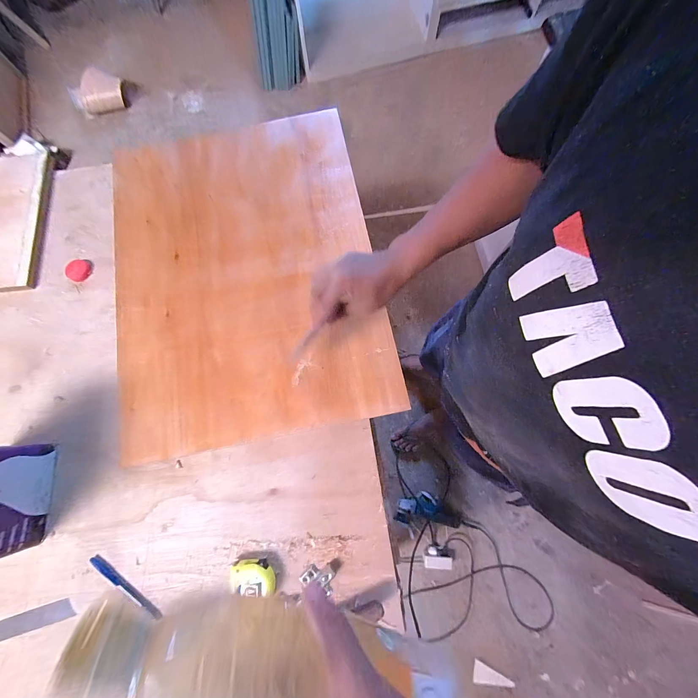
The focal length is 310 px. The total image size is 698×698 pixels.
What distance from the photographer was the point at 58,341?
61.5 cm

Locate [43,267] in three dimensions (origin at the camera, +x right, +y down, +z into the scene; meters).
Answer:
(-0.639, -0.171, 0.642)

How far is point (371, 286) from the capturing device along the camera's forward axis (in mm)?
403

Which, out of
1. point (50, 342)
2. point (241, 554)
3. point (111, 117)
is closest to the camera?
point (241, 554)

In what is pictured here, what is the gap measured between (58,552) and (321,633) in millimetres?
585

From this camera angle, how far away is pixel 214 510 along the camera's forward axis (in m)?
0.521

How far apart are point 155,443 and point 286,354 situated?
27.2 cm

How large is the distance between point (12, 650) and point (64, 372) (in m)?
0.443

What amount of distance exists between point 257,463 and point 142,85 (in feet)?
8.586

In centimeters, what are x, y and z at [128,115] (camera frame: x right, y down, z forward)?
(-137.8, -146.0, 191.8)

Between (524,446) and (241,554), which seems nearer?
(524,446)

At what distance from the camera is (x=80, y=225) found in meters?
0.671

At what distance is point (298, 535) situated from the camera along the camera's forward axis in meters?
0.509

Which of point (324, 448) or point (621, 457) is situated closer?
point (621, 457)

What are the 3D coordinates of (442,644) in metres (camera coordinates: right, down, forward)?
(0.352, 1.117, 1.160)

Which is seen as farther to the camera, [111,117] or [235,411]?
[111,117]

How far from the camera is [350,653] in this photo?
0.636 ft

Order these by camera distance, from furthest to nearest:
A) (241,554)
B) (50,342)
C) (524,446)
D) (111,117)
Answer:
1. (111,117)
2. (50,342)
3. (241,554)
4. (524,446)

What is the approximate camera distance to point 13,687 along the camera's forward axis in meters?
0.458

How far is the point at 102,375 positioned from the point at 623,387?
30.02 inches

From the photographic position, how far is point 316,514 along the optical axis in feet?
1.706

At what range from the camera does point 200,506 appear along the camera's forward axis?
0.524m

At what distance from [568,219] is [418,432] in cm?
122.8
